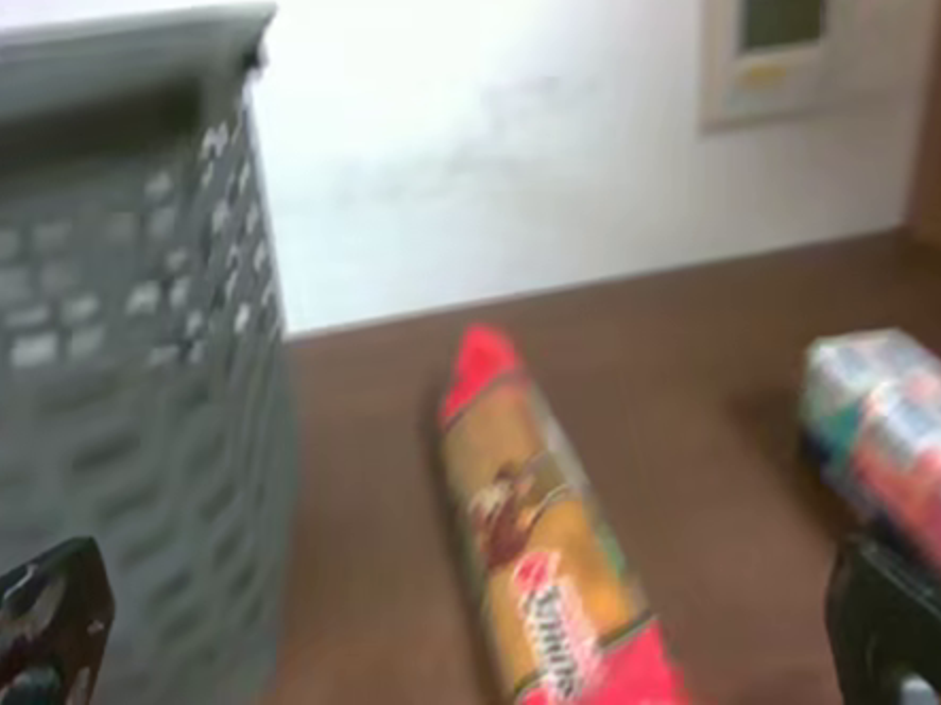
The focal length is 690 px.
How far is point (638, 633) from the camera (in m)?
0.271
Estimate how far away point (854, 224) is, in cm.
70.3
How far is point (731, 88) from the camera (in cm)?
61.1
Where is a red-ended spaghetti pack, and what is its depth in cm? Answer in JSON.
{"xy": [572, 627], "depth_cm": 28.3}
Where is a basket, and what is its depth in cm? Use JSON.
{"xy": [47, 387], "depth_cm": 20.0}
